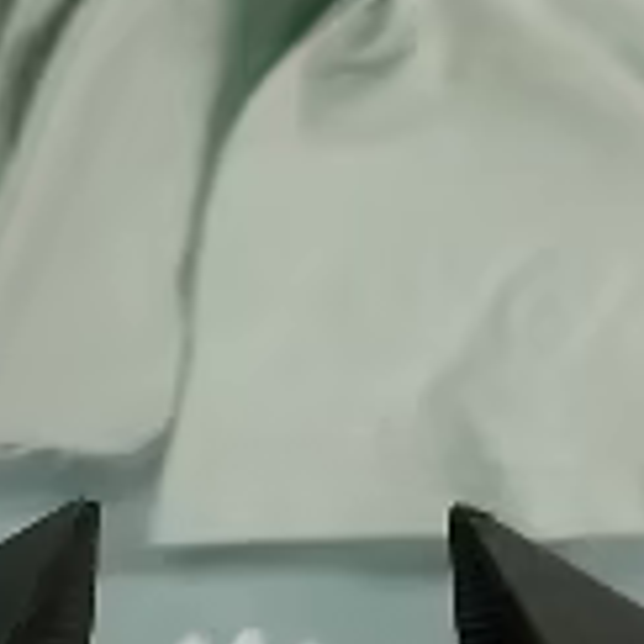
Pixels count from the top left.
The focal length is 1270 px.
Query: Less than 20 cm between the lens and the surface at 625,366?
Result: no
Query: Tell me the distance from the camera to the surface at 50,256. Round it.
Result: about 34 cm
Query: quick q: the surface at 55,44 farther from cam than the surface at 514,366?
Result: no
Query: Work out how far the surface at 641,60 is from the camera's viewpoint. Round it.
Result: about 40 cm
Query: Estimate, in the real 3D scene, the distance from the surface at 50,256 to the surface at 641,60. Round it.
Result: about 19 cm
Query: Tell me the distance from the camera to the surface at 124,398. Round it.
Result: about 36 cm
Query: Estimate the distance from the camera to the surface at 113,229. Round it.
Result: about 35 cm
